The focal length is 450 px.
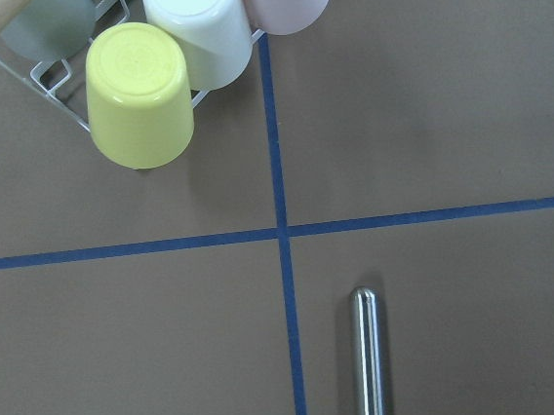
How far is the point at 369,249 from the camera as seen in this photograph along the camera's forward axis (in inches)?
16.17

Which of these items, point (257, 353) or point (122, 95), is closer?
point (122, 95)

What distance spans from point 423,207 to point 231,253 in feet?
0.589

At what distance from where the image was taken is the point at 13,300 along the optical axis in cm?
40.1

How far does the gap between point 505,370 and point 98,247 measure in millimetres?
378

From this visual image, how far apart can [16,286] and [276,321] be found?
0.235 metres

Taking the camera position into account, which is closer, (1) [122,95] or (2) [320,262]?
(1) [122,95]

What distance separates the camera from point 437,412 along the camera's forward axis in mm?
397

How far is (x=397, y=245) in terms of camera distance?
0.412 meters

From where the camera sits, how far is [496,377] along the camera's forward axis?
40.1 cm

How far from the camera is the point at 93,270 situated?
1.329ft

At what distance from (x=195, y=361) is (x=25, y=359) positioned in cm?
15.0

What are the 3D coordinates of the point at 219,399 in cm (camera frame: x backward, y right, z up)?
(-39.6, -5.0, -16.8)

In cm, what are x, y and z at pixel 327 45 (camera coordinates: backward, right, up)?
(-42.9, 4.7, 15.4)

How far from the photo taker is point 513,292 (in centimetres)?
40.9

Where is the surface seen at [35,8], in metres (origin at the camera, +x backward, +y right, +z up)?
(-0.296, -0.159, 0.132)

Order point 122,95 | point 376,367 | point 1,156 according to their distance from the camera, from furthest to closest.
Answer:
point 1,156
point 376,367
point 122,95

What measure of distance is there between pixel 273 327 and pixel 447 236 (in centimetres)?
17.7

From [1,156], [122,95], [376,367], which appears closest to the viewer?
[122,95]

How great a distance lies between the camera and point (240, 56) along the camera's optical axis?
1.055 feet

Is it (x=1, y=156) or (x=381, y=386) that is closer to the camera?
(x=381, y=386)

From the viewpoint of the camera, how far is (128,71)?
0.261 metres

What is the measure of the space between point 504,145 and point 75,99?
40.0 cm
